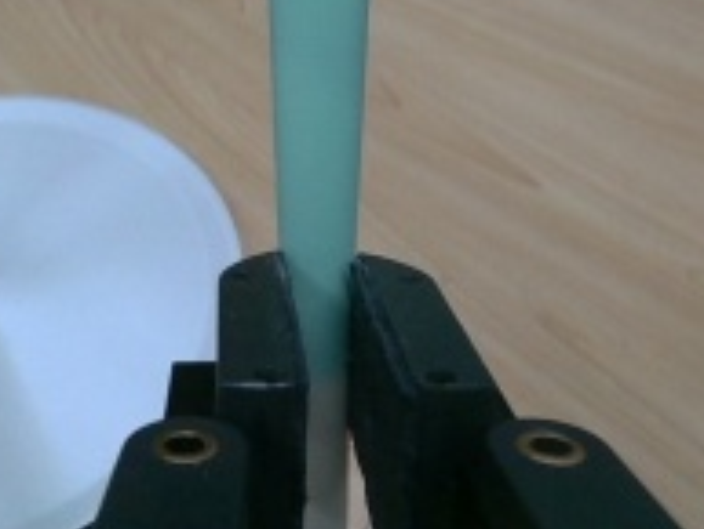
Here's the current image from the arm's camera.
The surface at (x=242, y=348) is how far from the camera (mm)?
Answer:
80 mm.
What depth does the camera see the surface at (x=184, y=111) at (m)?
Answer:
0.349 m.
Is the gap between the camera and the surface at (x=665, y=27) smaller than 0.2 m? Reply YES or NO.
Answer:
NO.
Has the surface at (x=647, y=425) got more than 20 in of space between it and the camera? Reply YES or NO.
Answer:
NO.
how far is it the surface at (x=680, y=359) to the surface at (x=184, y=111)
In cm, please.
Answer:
22.1 cm.
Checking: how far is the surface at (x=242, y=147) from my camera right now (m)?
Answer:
0.338 m.
